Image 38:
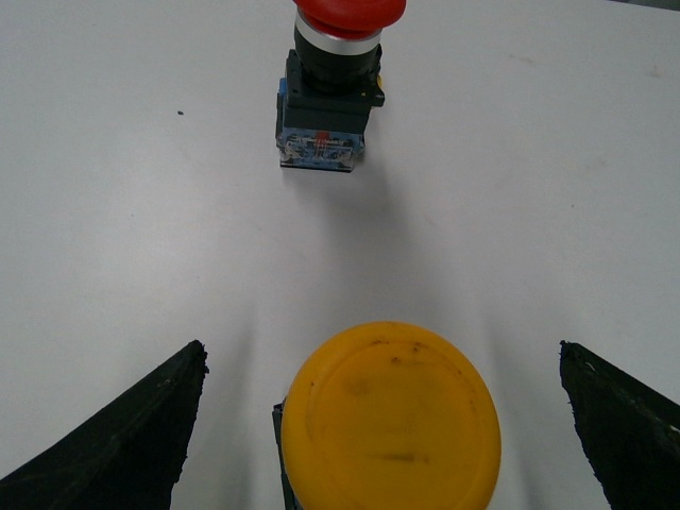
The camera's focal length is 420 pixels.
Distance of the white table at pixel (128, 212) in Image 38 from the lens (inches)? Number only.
6.2
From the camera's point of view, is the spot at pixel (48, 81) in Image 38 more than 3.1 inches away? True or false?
True
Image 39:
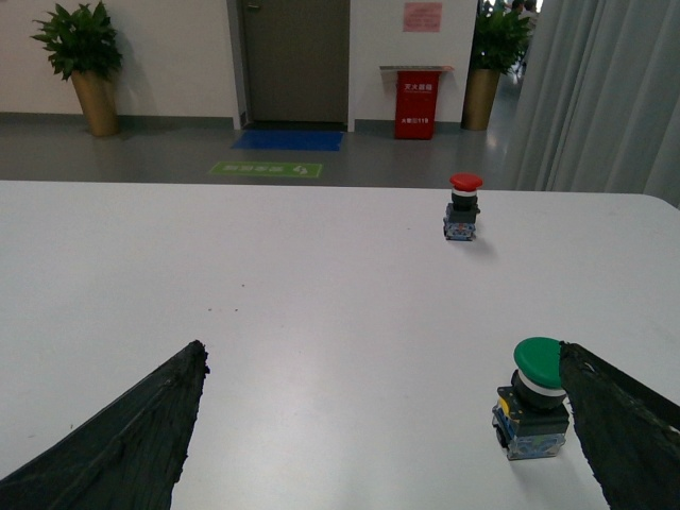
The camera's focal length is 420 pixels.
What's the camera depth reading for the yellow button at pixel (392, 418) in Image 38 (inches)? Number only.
2.7
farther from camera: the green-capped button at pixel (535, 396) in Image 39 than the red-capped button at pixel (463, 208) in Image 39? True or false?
False
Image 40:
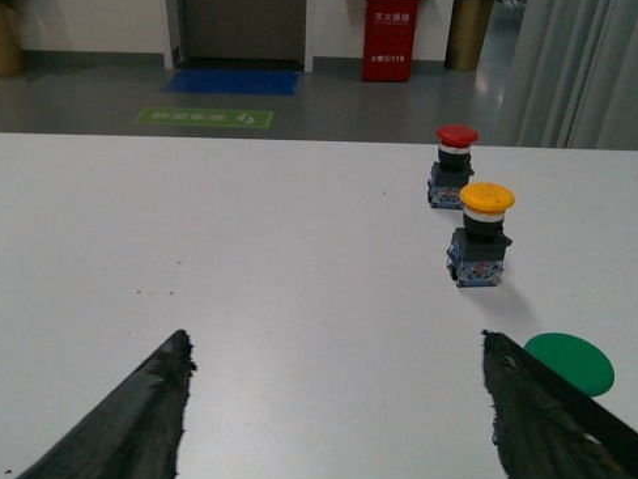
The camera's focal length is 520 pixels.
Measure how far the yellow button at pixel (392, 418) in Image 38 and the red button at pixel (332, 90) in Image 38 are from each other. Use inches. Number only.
4.6
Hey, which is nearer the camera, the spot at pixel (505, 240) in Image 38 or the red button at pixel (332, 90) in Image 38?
red button at pixel (332, 90) in Image 38
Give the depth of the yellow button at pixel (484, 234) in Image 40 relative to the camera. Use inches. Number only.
15.2
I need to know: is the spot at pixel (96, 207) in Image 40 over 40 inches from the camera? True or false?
False
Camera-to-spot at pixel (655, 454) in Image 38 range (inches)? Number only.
2.9
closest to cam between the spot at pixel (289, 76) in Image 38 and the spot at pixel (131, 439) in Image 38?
spot at pixel (131, 439) in Image 38
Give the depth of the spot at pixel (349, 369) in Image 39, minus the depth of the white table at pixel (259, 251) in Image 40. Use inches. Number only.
-4.2
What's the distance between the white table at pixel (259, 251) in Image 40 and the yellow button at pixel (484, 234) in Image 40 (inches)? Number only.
7.1
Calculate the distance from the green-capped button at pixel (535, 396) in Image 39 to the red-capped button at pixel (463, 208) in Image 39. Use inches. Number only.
11.6
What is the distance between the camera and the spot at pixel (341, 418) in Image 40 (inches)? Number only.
11.8
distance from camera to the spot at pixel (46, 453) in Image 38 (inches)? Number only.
2.5
